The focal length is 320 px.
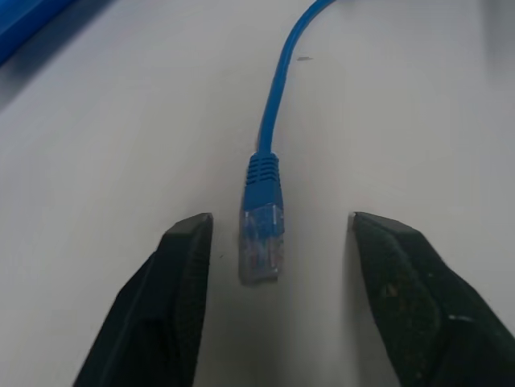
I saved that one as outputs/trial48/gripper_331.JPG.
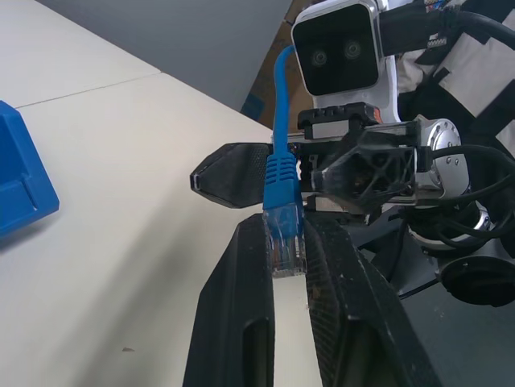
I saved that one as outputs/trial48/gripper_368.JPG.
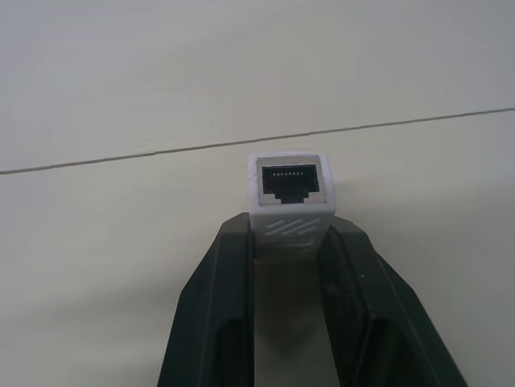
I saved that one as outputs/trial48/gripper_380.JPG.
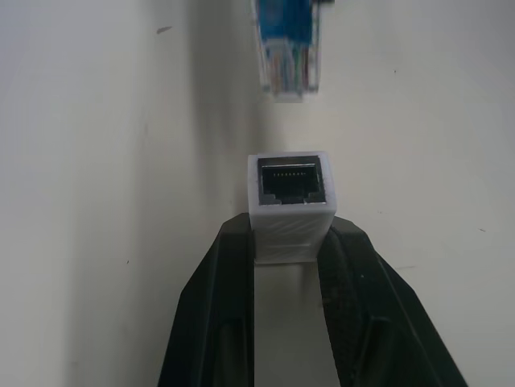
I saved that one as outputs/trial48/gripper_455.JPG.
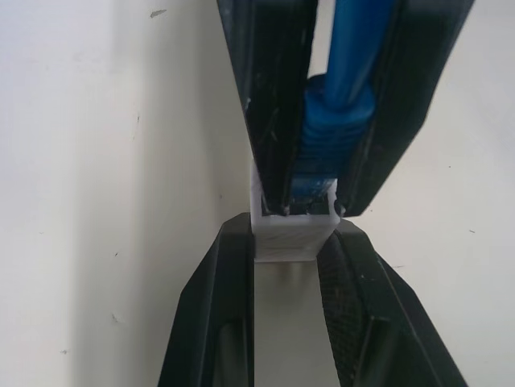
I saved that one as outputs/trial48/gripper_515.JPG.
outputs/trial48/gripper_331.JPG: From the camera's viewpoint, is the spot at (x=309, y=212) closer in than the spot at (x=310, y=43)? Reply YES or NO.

YES

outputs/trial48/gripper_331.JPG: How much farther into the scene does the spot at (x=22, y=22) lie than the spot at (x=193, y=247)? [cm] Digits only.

5.4

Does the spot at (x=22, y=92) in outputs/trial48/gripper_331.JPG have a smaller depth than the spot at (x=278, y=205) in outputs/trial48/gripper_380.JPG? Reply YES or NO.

NO

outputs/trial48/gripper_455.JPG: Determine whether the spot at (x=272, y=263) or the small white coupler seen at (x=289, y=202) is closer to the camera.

small white coupler seen at (x=289, y=202)

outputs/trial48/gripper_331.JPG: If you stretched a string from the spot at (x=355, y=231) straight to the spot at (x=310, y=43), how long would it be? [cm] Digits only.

8.9

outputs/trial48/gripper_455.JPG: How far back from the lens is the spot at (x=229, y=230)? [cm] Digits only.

8.3

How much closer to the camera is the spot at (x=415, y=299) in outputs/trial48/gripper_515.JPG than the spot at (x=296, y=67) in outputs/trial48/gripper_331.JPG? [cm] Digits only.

7.1

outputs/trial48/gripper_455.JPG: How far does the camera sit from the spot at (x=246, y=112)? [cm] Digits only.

12.2

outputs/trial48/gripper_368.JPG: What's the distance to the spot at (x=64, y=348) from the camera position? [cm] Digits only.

17.2

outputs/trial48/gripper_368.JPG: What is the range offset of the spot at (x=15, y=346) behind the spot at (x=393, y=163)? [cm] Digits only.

4.4

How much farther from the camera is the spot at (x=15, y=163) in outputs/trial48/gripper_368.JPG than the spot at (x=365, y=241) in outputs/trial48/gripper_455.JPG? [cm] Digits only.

11.7

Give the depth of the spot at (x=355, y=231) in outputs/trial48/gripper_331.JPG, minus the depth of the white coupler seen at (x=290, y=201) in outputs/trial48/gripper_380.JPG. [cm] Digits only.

2.5

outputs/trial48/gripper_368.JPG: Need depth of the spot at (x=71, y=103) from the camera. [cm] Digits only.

35.5

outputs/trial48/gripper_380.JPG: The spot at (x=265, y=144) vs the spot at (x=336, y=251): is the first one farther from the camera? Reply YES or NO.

YES

